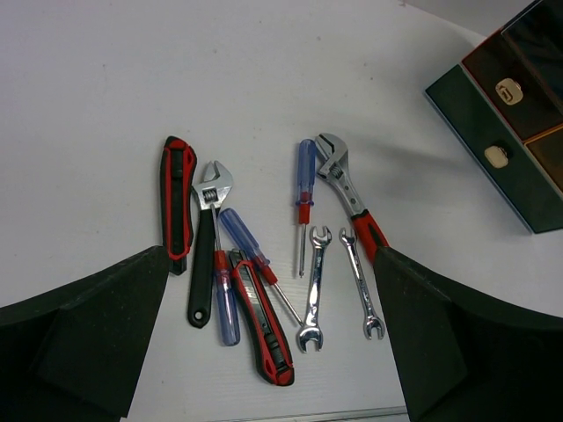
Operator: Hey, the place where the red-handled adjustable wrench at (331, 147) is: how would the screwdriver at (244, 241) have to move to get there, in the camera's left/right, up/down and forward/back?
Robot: 4.3 inches right, 4.9 inches up, 3.3 inches forward
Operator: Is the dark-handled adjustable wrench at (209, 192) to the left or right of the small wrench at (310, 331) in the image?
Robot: left
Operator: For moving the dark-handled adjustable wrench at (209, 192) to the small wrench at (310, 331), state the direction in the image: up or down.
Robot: down
